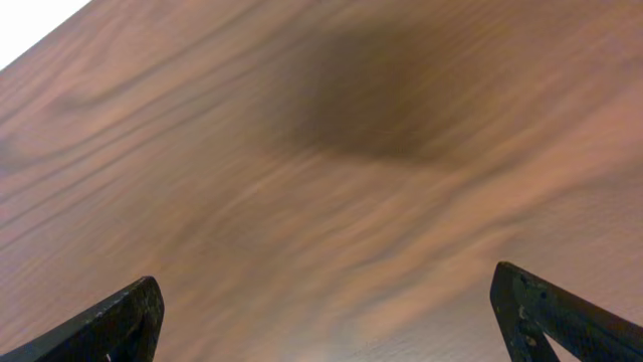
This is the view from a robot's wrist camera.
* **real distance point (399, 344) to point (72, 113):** 31 cm.
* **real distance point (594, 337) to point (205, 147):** 23 cm.
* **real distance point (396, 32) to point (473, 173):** 11 cm.
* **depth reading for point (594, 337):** 6 cm.
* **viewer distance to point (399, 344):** 19 cm.
